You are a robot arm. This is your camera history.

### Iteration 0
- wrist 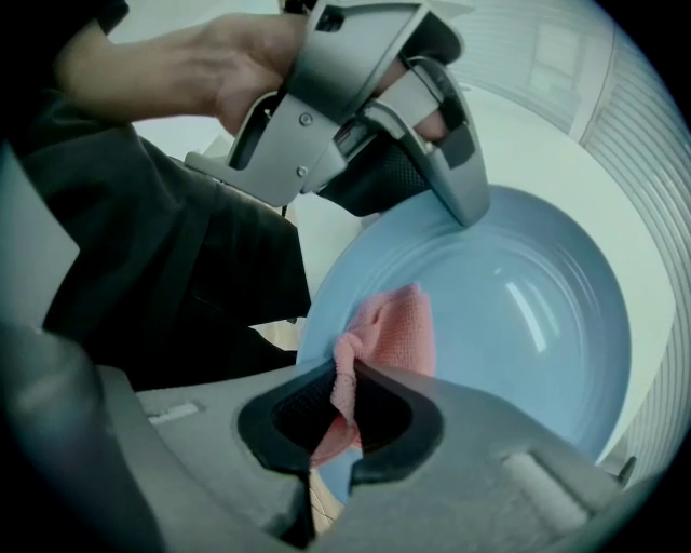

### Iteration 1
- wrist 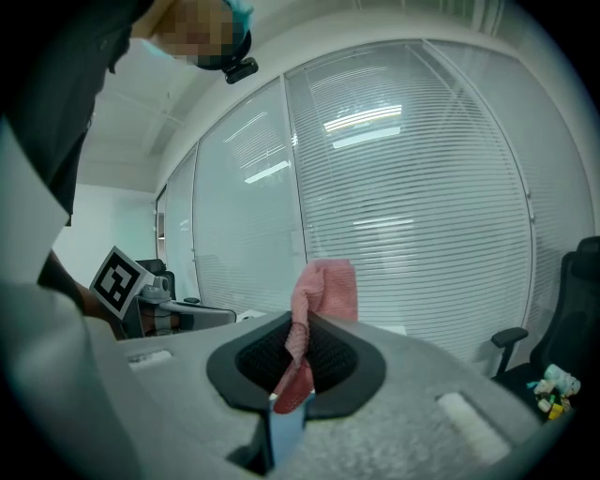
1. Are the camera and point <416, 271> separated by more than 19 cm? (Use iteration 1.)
Yes.
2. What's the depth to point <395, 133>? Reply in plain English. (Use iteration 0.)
7.7 cm, roughly.
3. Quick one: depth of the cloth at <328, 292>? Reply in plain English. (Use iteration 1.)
Looks like 11.9 cm.
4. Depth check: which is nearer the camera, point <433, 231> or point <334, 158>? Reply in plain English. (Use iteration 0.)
Point <334, 158> sits closer.
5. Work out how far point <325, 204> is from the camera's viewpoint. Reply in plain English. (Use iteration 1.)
Around 60.7 cm.
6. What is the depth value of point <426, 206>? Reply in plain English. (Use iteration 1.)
I'd say 43.6 cm.
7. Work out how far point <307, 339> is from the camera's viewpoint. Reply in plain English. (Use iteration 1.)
About 9.3 cm.
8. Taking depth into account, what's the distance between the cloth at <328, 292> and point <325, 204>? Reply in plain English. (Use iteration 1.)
About 53.4 cm.
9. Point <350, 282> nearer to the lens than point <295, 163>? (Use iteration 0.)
No.
